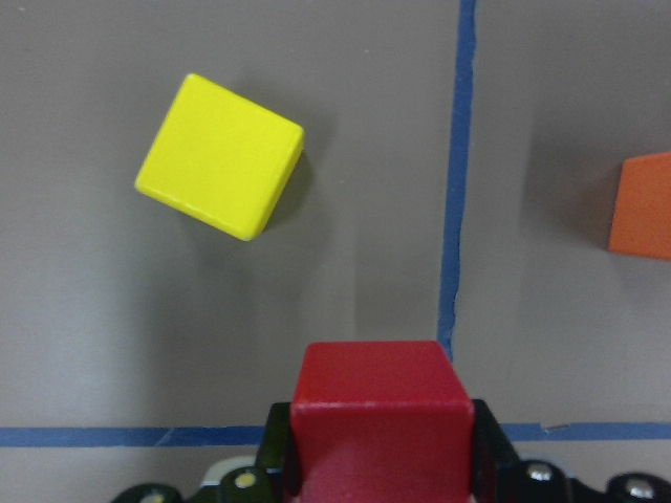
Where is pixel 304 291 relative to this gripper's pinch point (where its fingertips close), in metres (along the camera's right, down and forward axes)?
(-0.029, -0.038, 0.082)

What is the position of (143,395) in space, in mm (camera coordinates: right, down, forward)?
(-96, 70, 240)

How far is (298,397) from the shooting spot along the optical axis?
5.30 inches

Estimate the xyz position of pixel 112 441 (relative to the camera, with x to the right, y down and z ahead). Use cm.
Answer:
(-11.2, 9.3, 24.0)

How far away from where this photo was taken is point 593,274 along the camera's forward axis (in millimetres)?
253

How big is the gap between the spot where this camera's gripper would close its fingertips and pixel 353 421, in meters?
0.034

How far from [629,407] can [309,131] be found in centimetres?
22.3

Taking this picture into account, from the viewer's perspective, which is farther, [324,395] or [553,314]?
[553,314]

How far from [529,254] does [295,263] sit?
12.0 cm

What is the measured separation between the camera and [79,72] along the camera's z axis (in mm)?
227

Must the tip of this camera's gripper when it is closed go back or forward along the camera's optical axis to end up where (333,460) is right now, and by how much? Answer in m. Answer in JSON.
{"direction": "back", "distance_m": 0.028}

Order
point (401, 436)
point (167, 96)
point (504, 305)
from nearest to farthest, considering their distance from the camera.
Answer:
point (401, 436), point (167, 96), point (504, 305)

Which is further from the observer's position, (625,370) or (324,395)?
(625,370)

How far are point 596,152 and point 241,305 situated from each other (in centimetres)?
19.6

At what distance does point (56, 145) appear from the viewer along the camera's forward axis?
0.750ft

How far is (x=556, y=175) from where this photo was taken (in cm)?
24.8

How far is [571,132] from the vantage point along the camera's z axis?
0.810ft

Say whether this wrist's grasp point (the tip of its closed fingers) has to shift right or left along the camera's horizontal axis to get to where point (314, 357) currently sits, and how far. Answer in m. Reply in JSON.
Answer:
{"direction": "left", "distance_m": 0.020}

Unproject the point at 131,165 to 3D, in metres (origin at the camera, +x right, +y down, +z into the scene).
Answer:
(-0.099, -0.042, 0.232)

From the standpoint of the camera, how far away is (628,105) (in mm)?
248

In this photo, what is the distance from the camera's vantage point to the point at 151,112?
9.09 inches

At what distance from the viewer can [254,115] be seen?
18.6 centimetres

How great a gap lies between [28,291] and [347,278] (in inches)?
6.04

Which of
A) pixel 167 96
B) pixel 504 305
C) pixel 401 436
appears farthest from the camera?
pixel 504 305

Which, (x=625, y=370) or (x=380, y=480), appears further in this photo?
(x=625, y=370)

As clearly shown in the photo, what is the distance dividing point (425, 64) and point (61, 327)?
0.219 m

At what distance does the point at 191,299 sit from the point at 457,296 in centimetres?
13.3
